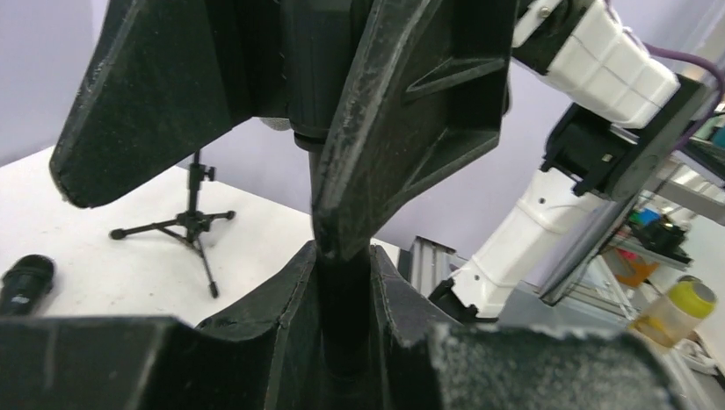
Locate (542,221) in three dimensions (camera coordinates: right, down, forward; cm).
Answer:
(19.9, 1.8, 42.0)

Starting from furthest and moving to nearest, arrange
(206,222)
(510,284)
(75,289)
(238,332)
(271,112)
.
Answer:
(206,222), (75,289), (510,284), (271,112), (238,332)

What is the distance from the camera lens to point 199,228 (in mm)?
587

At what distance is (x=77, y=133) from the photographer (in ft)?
0.29

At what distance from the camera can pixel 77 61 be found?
0.72 metres

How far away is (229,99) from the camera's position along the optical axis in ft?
0.43

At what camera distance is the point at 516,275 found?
45.4cm

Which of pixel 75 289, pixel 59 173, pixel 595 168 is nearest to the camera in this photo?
pixel 59 173

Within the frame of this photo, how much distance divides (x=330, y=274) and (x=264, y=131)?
0.71 meters

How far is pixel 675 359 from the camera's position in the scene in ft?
2.43

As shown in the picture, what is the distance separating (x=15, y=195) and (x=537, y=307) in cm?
94.9

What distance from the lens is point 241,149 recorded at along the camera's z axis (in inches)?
31.64

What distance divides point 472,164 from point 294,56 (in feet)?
2.27

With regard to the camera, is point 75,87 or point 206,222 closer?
point 206,222

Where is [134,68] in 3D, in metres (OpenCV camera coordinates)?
(-0.058, -0.035, 0.096)

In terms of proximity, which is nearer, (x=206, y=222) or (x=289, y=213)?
(x=206, y=222)

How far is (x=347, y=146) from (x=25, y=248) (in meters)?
0.65

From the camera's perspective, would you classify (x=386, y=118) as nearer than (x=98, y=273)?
Yes

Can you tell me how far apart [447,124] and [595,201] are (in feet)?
1.17

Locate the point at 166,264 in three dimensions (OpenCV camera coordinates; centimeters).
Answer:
(-29.9, 9.1, 57.5)

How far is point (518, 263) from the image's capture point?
17.44 inches

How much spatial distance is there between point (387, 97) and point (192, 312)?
0.54 meters

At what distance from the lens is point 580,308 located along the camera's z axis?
2.661 feet
